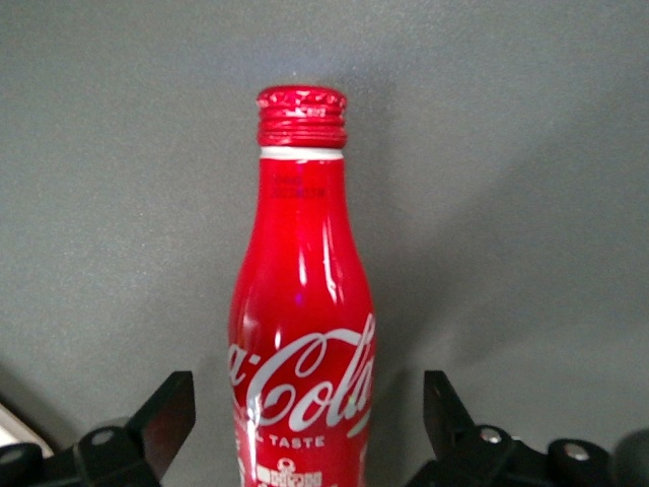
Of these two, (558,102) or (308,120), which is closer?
(308,120)

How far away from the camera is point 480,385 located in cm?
17.1

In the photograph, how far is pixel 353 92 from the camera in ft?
0.481

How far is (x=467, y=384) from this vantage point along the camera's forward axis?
6.73 inches

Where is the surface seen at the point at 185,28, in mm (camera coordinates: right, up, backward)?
(-53, 80, -143)

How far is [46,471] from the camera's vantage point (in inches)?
3.67

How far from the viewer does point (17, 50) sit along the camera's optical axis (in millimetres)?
147

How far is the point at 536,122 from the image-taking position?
14.7 cm

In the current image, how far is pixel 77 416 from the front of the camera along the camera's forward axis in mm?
181

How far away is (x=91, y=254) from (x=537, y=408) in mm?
205

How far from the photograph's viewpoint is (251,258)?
0.120 metres

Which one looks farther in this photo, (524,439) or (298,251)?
(524,439)

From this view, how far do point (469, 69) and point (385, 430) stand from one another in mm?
156

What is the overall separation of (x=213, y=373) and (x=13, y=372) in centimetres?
9.2

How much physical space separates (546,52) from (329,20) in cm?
8.0

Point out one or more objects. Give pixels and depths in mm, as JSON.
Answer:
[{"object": "coke bottle", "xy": [301, 345], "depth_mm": 110}]

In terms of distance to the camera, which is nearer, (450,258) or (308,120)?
(308,120)

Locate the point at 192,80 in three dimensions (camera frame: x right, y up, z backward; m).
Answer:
(-0.052, 0.062, -0.147)
